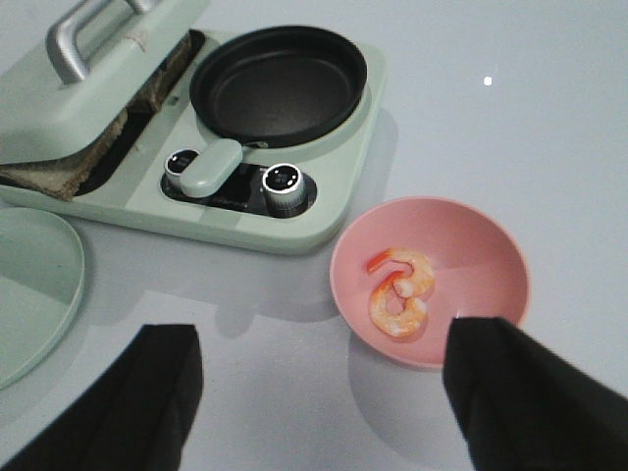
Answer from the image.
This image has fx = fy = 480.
Input: Compute the norm of the vector from point [372, 144] to point [527, 390]. Use centimetres.
Output: 42 centimetres.
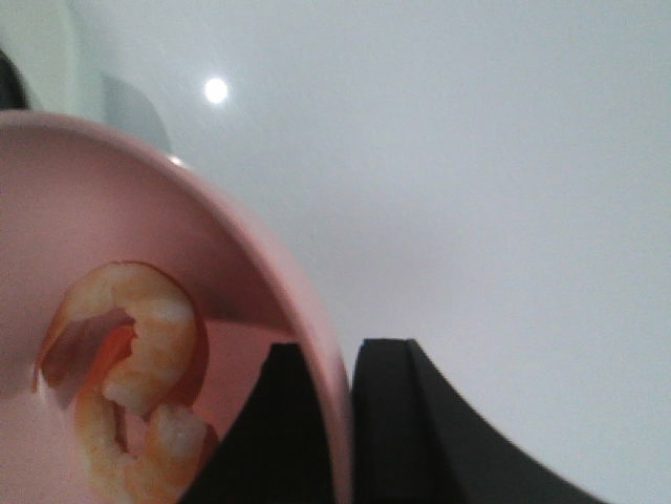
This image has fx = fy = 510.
Input: Compute the norm of the vector from point [604, 433] to point [89, 336]. Use centimetres.
Output: 22 centimetres.
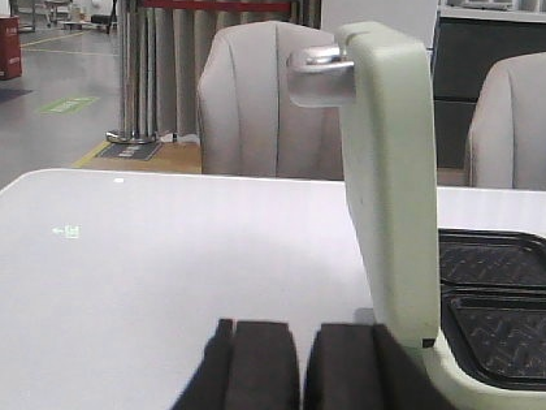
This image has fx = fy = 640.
Input: Compute the norm of the vector from point [259, 257] to point [89, 370]. Use centimetres.
Output: 24 centimetres.
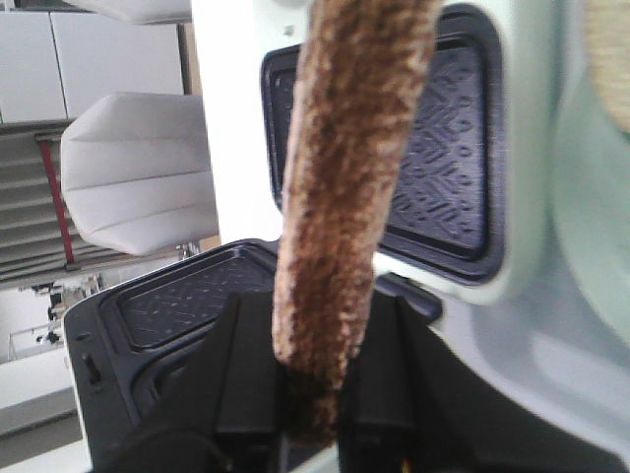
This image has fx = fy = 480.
Input: Compute the norm of the vector from point [304, 172] to point [145, 179]. Use centimetres.
Output: 158 centimetres.
